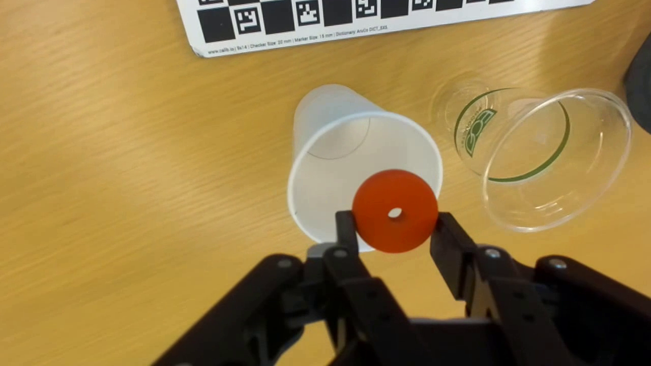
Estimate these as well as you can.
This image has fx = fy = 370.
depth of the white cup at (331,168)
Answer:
Maybe 0.30 meters.
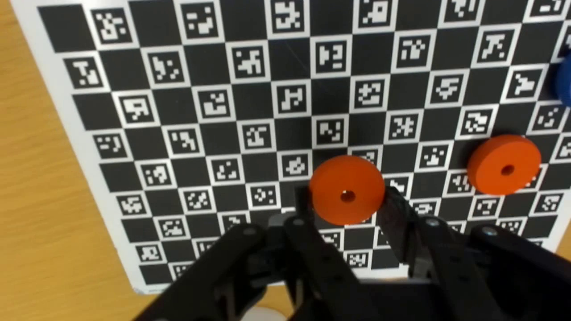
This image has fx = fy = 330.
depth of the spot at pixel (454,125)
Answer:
Maybe 0.18 meters.
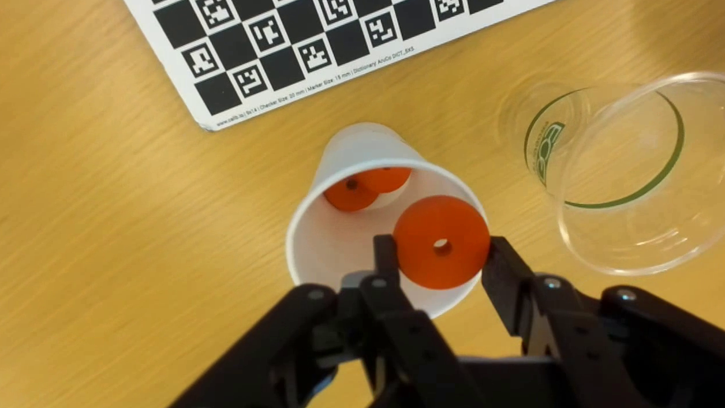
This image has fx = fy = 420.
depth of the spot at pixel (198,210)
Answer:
Maybe 0.29 meters.
